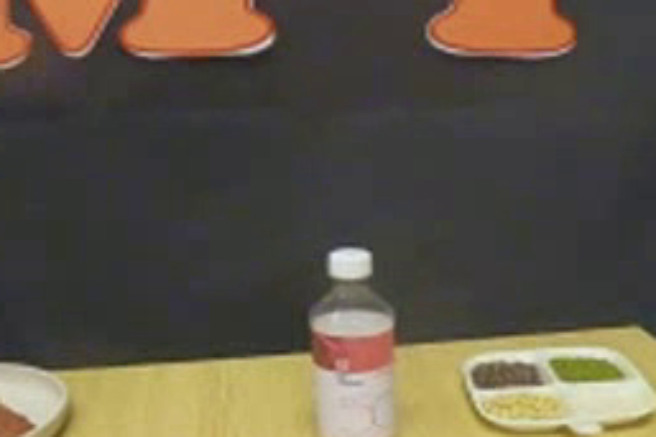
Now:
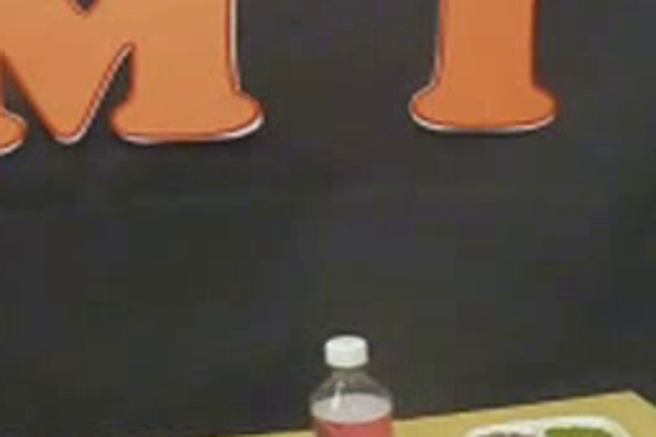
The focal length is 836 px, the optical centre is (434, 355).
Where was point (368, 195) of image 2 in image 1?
[380, 118]
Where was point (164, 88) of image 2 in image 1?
[176, 4]
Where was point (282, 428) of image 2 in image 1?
[279, 350]
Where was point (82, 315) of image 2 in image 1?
[81, 233]
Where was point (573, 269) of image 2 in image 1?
[584, 204]
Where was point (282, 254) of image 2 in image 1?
[288, 174]
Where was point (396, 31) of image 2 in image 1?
out of view
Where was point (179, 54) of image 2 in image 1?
out of view
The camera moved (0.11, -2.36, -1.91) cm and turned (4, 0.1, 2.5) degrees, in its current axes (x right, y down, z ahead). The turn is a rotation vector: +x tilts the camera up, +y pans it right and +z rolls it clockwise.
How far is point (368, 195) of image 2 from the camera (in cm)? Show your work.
Match in image 1: (380, 118)
Lens distortion: too large to triangulate
Depth ≈ 83.5 cm
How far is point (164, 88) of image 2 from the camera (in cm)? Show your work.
Match in image 1: (176, 4)
Lens distortion: too large to triangulate
Depth ≈ 74.5 cm
